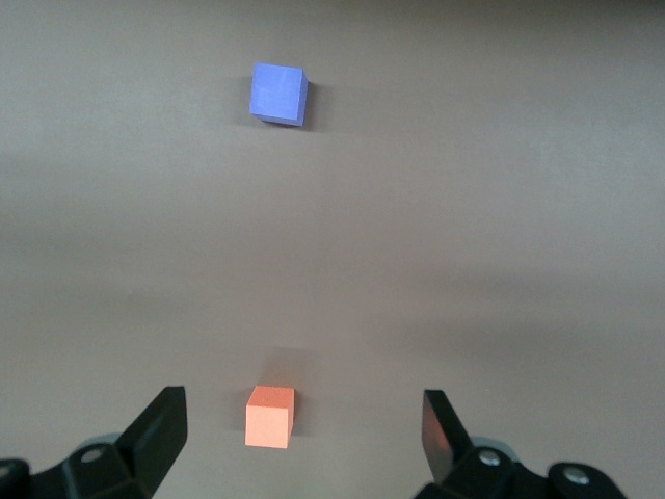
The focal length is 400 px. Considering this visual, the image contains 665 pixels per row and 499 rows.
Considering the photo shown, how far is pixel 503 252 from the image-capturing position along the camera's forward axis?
57.4 cm

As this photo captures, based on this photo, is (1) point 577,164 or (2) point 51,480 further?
(1) point 577,164

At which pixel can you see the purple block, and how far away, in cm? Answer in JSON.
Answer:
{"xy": [277, 94], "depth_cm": 48.9}

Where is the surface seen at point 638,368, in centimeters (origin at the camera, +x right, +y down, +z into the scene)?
(45.6, 17.6, 59.8)

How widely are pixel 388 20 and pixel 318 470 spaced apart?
0.677m

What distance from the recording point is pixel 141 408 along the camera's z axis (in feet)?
2.090

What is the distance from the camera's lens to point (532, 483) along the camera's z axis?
10.2 centimetres

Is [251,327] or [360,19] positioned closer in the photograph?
[360,19]

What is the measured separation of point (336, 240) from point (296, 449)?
346mm

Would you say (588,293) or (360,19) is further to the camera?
(588,293)

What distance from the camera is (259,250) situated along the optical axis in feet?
1.919

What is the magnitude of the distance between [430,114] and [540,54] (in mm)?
162

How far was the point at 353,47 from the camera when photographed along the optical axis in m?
0.532

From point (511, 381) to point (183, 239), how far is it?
0.536 m

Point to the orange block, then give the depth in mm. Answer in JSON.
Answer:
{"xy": [271, 415], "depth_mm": 570}

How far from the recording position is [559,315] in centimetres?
58.8

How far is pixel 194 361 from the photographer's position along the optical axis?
62.0 centimetres

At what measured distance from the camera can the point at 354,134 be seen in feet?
1.811

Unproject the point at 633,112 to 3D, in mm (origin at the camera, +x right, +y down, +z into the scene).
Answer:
(401, -186, 535)
